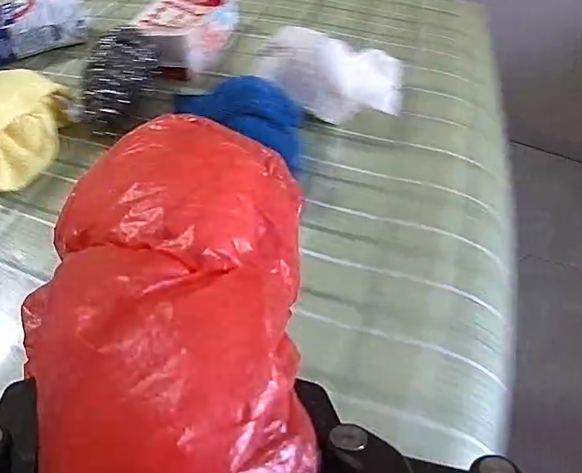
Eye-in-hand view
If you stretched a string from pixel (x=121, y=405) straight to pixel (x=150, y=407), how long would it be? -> 0.005 m
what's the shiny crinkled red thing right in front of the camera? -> It looks like a bundled-up red plastic bag.
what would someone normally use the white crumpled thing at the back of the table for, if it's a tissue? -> A tissue is normally used for wiping or blowing your nose.
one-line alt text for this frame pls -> A gripper holds a crinkled red bundle over a green striped surface with several small items scattered at the back.
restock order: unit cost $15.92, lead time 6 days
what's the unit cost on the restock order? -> $15.92
